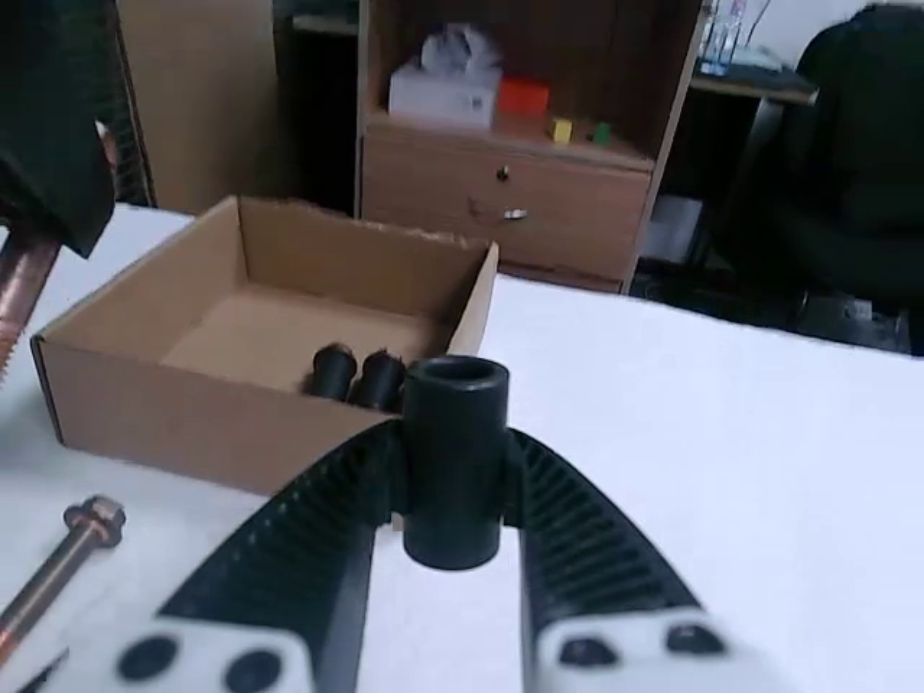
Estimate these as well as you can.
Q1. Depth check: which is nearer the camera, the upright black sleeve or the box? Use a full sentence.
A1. Looking at the upright black sleeve and the box, the camera sits closer to the upright black sleeve.

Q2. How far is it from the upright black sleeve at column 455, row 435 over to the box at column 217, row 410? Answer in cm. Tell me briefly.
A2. Straight-line distance, the upright black sleeve to the box: 15.3cm.

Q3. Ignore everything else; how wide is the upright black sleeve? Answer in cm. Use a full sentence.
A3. Side to side, the width of the upright black sleeve is about 1.9cm.

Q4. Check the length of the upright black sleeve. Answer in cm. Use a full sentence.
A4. The real-world length of the upright black sleeve comes to approximately 4.2cm.

